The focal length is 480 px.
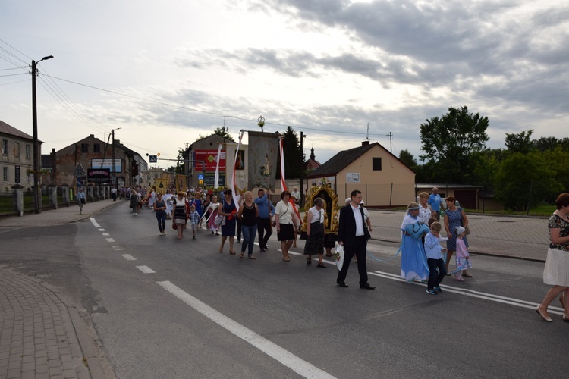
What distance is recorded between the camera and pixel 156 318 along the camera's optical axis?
6359 millimetres

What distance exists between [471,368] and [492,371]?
19cm

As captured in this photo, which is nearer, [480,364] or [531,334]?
[480,364]

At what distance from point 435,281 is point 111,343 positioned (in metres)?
5.20

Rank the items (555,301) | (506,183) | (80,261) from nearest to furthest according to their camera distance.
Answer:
(555,301) → (80,261) → (506,183)

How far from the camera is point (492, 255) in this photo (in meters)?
13.0

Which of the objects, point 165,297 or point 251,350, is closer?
point 251,350

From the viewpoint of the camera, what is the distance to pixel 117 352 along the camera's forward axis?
5031 millimetres

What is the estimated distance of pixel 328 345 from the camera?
5.29m

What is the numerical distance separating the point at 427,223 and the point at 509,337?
16.0ft

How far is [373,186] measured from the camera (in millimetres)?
42938

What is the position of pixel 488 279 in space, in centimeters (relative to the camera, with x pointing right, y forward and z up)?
(396, 941, -175)

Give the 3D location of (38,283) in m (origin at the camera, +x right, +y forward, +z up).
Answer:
(-4.24, 8.35, -1.63)

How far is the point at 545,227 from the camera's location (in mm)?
18938

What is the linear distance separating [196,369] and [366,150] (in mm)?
47864

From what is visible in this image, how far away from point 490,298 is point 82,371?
6.08 meters

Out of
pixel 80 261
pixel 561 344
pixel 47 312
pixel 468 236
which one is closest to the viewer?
pixel 561 344

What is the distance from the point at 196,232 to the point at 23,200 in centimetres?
1636

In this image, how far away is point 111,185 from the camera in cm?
7250

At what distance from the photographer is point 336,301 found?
7.46m

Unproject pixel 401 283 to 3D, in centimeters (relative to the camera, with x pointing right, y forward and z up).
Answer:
(218, 901, -174)

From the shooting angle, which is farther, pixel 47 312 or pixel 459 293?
pixel 459 293

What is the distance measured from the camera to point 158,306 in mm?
7016
